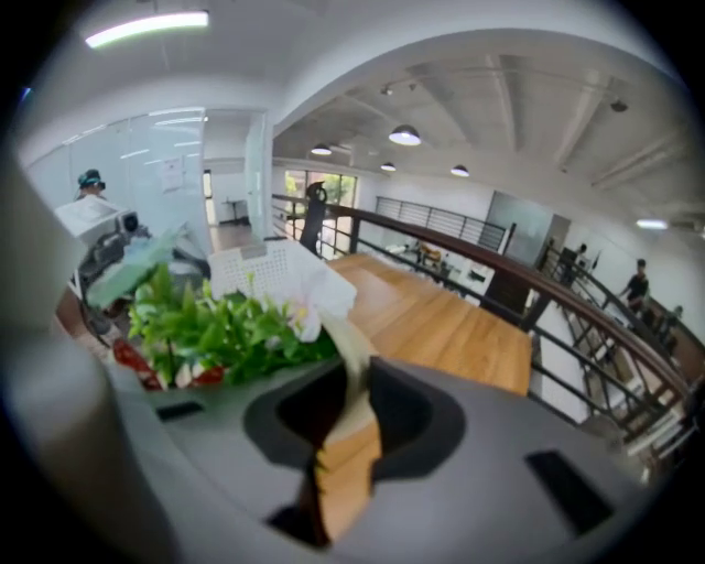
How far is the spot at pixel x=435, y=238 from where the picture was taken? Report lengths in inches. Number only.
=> 32.2
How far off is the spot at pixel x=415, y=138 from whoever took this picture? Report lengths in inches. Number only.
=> 84.7
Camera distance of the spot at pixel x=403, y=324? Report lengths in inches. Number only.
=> 20.9
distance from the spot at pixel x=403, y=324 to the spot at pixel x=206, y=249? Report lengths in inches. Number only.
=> 117.2
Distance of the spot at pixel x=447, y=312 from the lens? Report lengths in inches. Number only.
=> 23.5
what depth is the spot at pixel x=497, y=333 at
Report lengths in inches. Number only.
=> 19.7
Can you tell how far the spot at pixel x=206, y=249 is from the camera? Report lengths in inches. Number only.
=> 79.6
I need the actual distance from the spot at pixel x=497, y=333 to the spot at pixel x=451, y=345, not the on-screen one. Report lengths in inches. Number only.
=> 9.5
